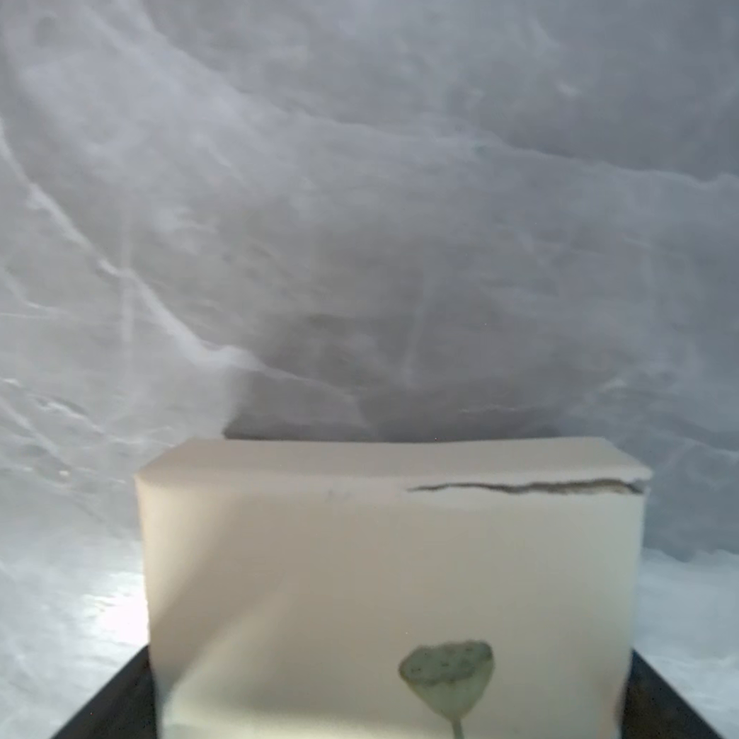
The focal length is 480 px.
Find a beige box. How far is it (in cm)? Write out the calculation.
Pixel: (332, 556)
Endpoints: (151, 637), (631, 635)
Apparent size = √((631 − 151)² + (637 − 635)²) = 480 px
True size ≈ 8.3 cm
Distance = focal length × true size / apparent size = 480 × 8.3 / 480 = 8.3 cm
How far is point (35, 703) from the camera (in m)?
0.13
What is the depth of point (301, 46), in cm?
10.3
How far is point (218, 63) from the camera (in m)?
0.10
